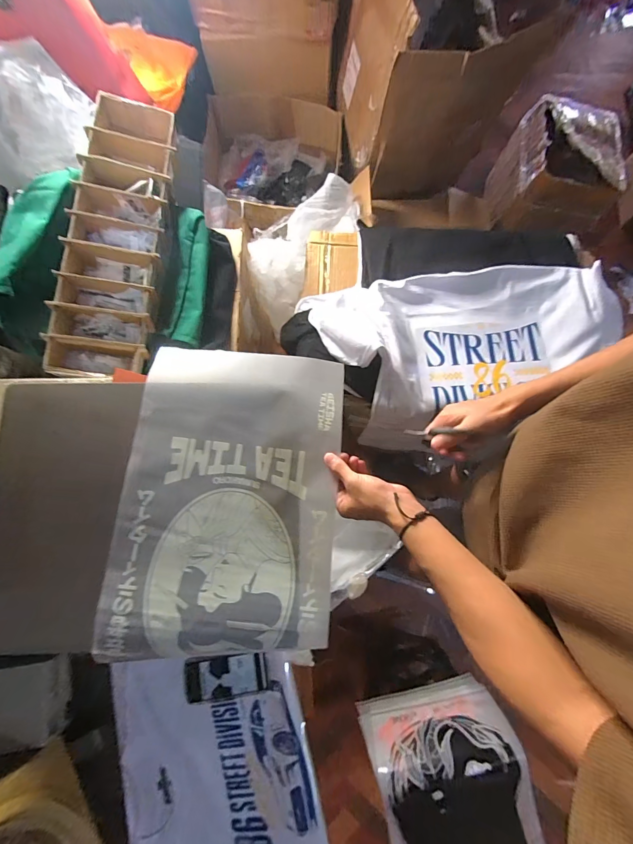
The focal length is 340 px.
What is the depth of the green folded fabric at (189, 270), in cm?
77.5
